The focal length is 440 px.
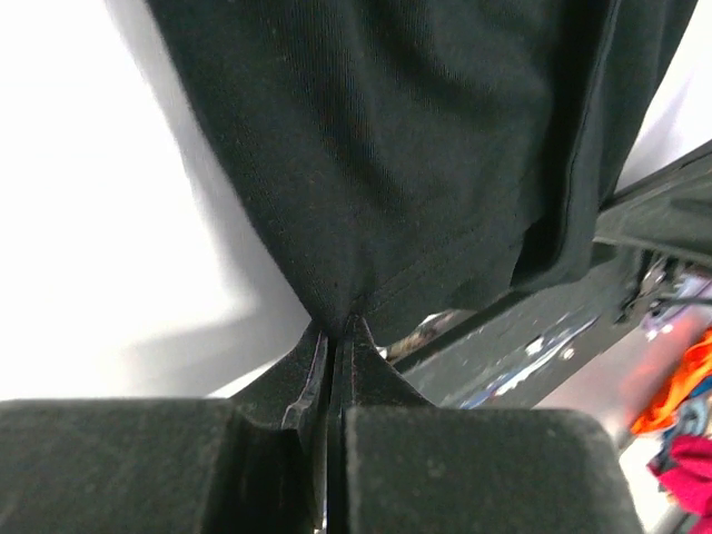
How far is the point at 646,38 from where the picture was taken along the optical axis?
173 mm

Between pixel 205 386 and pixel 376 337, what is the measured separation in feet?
0.221

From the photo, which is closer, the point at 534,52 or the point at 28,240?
the point at 28,240

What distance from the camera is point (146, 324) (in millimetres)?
111

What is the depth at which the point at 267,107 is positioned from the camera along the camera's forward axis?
108 mm

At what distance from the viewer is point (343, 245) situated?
14.0cm

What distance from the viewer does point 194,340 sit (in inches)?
4.80

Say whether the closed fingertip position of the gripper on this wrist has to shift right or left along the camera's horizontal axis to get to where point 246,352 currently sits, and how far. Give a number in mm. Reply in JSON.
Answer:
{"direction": "left", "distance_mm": 29}

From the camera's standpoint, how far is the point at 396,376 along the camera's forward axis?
0.091m

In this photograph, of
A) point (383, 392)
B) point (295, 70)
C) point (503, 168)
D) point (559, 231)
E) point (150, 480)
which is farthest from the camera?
point (559, 231)

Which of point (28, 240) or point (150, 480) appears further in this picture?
point (28, 240)

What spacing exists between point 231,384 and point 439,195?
96 millimetres

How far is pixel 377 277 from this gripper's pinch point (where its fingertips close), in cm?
2.3

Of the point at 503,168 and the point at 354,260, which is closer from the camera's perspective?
the point at 354,260

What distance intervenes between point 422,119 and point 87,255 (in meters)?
0.101

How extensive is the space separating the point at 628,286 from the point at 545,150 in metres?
0.200

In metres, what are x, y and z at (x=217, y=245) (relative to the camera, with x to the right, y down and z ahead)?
(-0.037, -0.007, 0.113)

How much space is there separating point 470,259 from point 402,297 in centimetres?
3.8

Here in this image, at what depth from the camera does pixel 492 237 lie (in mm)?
188

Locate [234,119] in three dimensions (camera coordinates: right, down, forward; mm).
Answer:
(-30, -37, 104)

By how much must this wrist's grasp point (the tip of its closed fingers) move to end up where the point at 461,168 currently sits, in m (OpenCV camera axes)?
(0.043, -0.056, 0.009)

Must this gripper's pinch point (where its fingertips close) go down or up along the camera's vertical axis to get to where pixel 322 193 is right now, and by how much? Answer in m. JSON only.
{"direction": "up", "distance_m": 0.042}

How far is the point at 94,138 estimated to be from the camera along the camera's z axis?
0.085 metres

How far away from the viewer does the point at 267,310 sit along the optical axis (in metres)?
0.133

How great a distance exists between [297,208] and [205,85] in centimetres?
4.1

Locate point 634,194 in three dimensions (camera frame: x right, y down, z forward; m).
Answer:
(0.135, -0.038, 0.211)

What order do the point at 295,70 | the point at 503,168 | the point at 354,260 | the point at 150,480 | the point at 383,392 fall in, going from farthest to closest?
1. the point at 503,168
2. the point at 354,260
3. the point at 295,70
4. the point at 383,392
5. the point at 150,480
